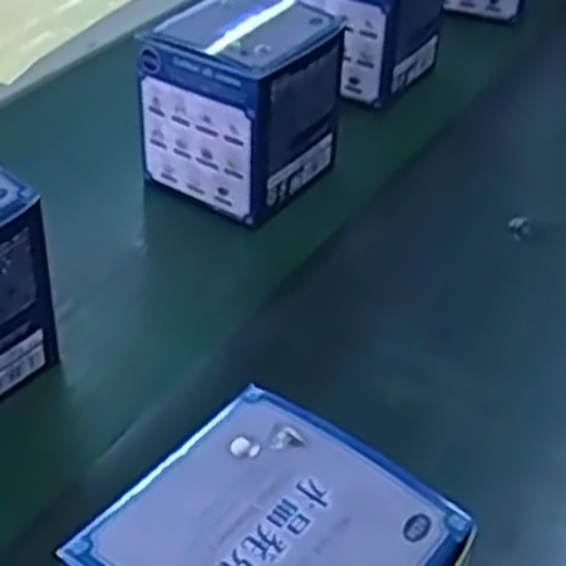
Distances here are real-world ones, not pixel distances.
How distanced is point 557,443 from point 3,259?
0.24 meters

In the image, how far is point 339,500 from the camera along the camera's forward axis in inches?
10.91

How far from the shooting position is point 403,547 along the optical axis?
26.9 cm

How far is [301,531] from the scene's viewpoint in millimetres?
269

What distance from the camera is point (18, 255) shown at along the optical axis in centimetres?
39.6

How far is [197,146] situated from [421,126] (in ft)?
0.60

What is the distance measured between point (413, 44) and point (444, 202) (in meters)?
0.12

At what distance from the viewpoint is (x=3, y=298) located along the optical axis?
1.312ft

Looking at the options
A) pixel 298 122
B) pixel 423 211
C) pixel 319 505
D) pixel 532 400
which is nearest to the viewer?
pixel 319 505

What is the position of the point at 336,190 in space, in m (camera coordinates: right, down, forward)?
(0.031, -0.054, 0.582)

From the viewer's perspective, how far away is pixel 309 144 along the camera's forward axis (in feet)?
1.80

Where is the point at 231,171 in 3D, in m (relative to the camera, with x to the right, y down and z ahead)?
(-0.027, -0.058, 0.522)

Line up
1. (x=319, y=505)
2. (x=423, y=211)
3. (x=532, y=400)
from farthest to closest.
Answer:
(x=423, y=211)
(x=532, y=400)
(x=319, y=505)

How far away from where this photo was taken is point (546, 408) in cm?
44.4

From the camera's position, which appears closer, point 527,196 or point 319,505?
point 319,505

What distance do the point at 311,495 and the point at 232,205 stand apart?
27.9 cm

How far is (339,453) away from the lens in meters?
0.29

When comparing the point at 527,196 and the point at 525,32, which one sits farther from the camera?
the point at 525,32

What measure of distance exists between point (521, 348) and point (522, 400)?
3.2cm

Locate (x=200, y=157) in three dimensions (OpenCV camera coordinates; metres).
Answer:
(-0.044, -0.067, 0.530)

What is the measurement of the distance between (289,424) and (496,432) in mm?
161

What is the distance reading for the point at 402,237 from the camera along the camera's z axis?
1.846 feet

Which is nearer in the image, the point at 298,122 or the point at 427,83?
the point at 298,122
